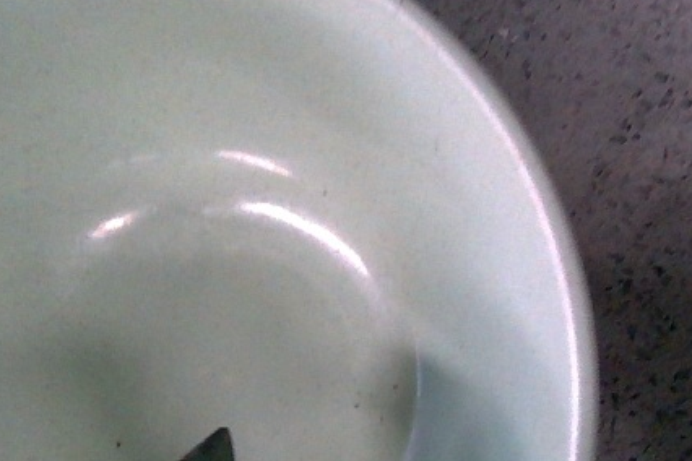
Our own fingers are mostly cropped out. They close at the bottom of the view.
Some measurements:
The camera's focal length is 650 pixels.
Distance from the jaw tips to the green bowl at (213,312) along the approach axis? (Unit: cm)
~4.3cm.
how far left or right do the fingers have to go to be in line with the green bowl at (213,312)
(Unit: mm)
Left by 50mm.
